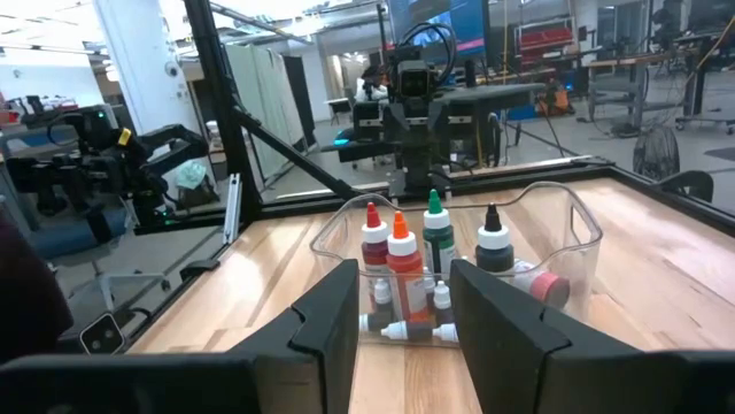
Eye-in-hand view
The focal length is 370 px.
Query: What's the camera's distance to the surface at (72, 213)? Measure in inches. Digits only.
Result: 27.0
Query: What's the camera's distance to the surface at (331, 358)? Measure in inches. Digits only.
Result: 2.6
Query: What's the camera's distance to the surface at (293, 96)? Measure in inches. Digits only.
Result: 138.5
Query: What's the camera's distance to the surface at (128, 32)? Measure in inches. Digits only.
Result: 109.9
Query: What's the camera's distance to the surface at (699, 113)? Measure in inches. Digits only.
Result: 110.1
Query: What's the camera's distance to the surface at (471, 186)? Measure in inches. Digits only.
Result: 30.4
